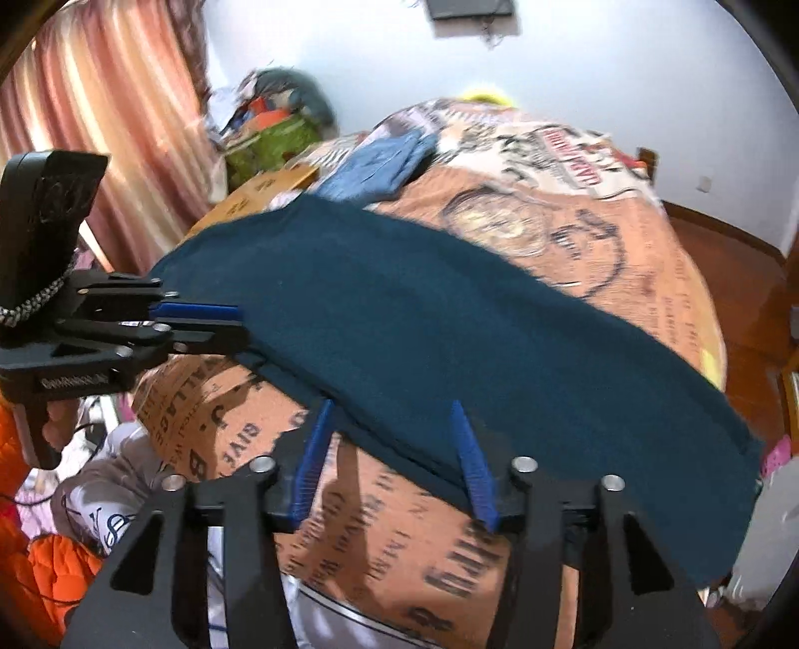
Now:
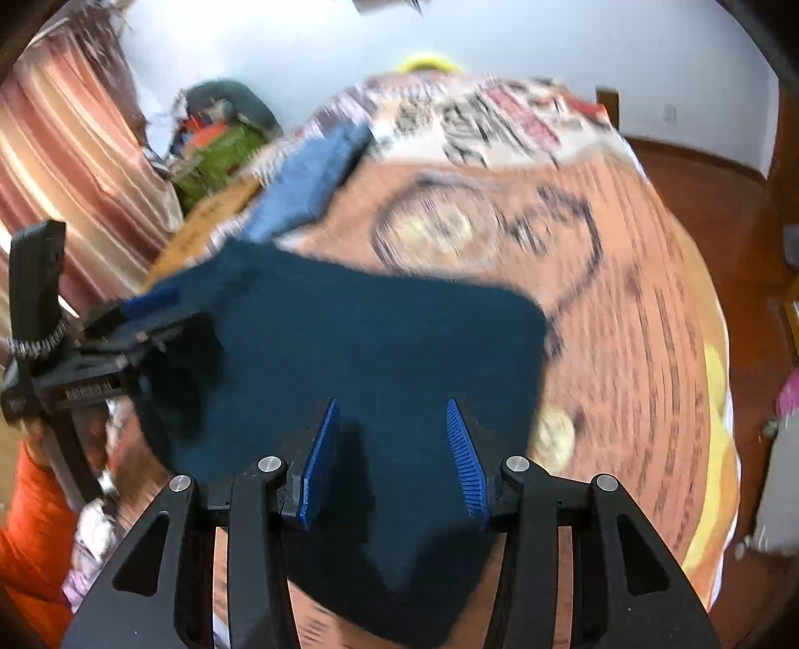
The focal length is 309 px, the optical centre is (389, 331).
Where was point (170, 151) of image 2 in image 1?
[228, 125]
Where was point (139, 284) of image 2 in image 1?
[171, 242]
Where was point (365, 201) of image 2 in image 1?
[434, 191]
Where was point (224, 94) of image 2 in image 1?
[294, 83]
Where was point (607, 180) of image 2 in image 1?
[635, 213]
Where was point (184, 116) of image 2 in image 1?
[249, 95]
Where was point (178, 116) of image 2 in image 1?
[244, 94]
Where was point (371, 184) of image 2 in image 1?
[439, 180]
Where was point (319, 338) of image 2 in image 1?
[401, 265]
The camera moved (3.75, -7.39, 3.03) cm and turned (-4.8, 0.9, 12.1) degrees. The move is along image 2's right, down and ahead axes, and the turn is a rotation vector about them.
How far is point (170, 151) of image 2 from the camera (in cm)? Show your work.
In image 1: (228, 125)
Lens distortion: too large to triangulate
Depth by eye ≈ 122.5 cm
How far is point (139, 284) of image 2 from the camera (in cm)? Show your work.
In image 1: (171, 242)
Lens distortion: too large to triangulate
Depth by eye ≈ 123.5 cm
